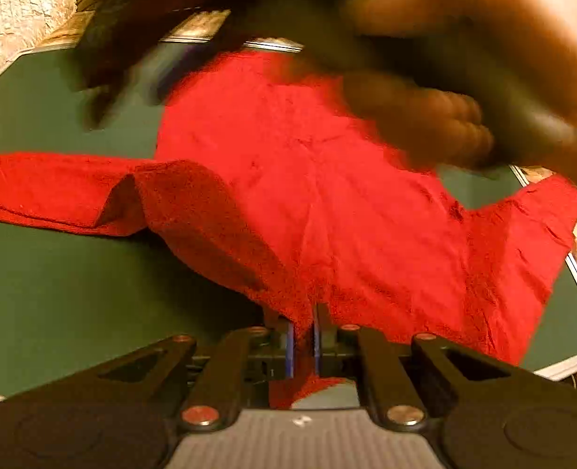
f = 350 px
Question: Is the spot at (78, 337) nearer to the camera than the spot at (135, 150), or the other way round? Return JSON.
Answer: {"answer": "spot at (78, 337)"}

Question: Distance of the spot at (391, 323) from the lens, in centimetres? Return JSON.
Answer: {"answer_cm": 26.3}

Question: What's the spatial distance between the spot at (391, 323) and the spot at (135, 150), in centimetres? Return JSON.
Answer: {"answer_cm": 30.2}

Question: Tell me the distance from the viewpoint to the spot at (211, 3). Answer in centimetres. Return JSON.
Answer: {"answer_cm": 11.3}

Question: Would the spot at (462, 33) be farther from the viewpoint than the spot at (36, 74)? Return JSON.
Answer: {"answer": false}

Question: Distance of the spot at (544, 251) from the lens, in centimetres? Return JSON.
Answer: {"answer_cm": 35.3}

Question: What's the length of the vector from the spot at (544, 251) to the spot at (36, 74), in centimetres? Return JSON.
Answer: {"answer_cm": 79.3}

